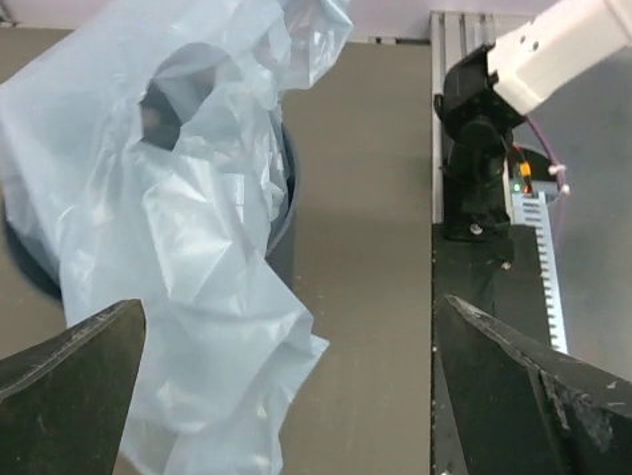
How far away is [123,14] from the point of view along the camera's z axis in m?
0.279

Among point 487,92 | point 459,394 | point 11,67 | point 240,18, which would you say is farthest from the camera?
point 11,67

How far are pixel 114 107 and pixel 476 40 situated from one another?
66.3 centimetres

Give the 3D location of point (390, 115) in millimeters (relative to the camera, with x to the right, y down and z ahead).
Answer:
(97, -161, 696)

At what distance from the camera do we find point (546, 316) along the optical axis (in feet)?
1.752

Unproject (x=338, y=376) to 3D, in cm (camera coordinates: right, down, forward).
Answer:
(2.1, 13.5, 50.4)

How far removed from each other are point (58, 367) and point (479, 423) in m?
0.089

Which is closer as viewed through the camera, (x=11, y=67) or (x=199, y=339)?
(x=199, y=339)

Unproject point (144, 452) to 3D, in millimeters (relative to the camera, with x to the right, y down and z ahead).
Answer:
(-76, 96, 225)

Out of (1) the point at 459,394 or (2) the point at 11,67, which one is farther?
(2) the point at 11,67

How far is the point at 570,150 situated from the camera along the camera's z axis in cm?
66.0

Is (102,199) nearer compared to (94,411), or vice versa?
(94,411)

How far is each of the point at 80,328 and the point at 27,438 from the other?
3.7cm

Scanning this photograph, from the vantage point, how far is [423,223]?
1.978ft

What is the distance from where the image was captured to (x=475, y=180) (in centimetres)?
59.8

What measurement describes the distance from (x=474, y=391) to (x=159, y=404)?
0.142 metres

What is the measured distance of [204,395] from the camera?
213mm

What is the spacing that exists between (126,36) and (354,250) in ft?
1.200

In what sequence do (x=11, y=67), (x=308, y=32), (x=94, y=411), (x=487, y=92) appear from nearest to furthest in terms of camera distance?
(x=94, y=411), (x=308, y=32), (x=487, y=92), (x=11, y=67)

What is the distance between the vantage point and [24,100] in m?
0.252

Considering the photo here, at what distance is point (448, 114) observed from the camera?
529 mm

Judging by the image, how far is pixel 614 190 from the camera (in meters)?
0.625

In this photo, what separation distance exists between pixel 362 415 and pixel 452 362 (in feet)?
1.225
